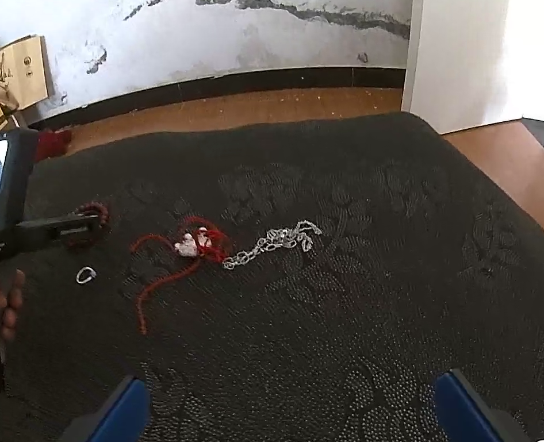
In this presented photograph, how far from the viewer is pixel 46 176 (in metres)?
0.46

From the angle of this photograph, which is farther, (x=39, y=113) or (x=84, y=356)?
(x=39, y=113)

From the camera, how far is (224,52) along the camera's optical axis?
145.1 centimetres

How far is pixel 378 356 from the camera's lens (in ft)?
0.76

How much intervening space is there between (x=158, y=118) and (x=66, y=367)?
4.773 ft

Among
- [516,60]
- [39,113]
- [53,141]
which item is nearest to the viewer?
[516,60]

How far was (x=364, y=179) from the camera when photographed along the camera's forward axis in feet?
1.22

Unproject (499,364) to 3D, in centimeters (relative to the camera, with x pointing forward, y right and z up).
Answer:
(20.9, 17.2, -10.3)

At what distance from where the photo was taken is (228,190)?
375 millimetres

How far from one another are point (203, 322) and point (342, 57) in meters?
1.50

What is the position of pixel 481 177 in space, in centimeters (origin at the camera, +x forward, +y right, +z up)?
(36.5, 24.5, 6.1)

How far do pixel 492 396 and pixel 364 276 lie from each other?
0.468 feet

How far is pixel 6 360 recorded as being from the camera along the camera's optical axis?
250mm

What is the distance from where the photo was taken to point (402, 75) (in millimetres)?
1492

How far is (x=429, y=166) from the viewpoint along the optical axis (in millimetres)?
381

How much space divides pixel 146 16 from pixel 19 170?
143.1 cm

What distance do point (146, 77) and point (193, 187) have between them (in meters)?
1.40

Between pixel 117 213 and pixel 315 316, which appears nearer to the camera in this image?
pixel 315 316

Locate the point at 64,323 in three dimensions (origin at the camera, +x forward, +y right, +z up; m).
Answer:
(0.275, -0.194, -0.086)

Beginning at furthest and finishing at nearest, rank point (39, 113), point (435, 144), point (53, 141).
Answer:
point (39, 113)
point (53, 141)
point (435, 144)

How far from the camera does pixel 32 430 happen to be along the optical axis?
20.2 cm

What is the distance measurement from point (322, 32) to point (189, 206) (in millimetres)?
1344

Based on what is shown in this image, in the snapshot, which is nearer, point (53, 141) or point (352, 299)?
point (352, 299)
